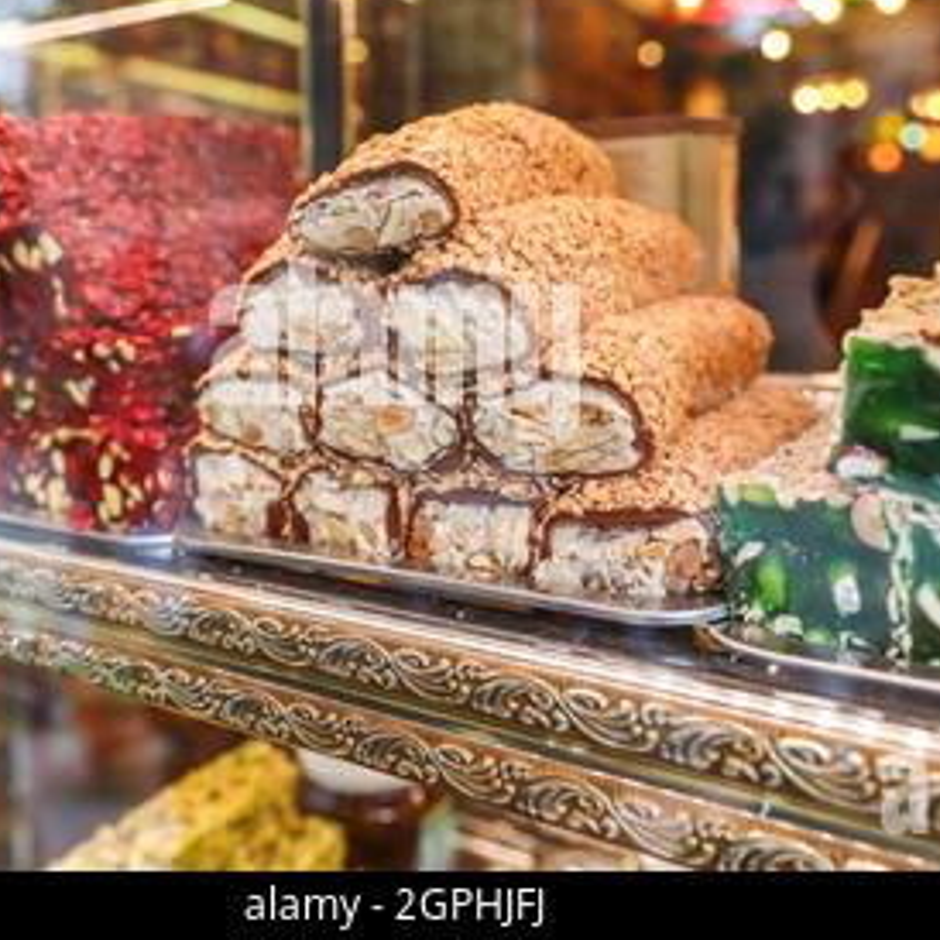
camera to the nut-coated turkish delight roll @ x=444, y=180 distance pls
Roughly 576 mm.
